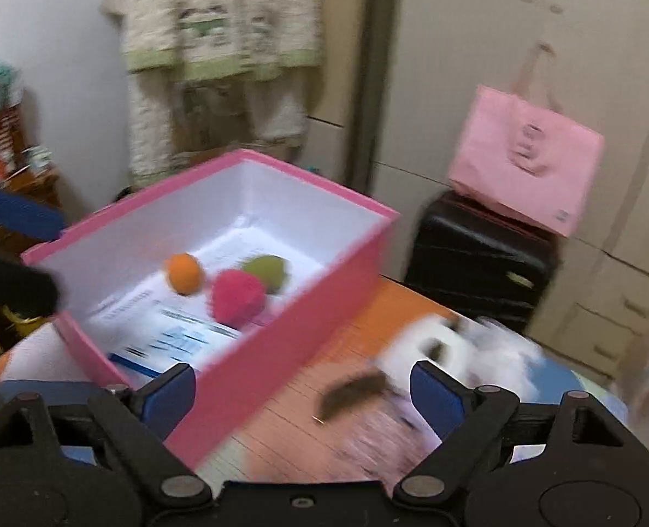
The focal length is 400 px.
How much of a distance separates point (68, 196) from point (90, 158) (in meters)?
0.179

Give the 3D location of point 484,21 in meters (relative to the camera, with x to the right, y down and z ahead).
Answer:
(0.392, -0.584, 0.801)

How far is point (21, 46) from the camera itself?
0.940 meters

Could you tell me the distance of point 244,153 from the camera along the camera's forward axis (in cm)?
47.5

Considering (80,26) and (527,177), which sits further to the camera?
(80,26)

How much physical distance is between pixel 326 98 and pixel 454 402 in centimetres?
128.4

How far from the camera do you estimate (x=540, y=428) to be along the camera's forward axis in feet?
0.264

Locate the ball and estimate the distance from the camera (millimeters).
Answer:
[183, 273], 410 millimeters

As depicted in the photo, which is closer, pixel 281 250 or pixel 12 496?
pixel 12 496

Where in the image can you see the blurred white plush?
[439,341]

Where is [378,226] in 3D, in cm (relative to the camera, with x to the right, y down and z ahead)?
(5.0, -3.4, 37.3)

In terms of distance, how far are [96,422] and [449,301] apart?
970 mm

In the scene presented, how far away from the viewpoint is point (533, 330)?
115.4 cm

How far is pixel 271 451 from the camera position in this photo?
30.0 centimetres

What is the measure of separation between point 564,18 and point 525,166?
1.266 feet

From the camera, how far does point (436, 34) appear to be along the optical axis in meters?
0.880

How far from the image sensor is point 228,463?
0.939 feet

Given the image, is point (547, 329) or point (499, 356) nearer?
point (499, 356)

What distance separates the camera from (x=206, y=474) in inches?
10.84
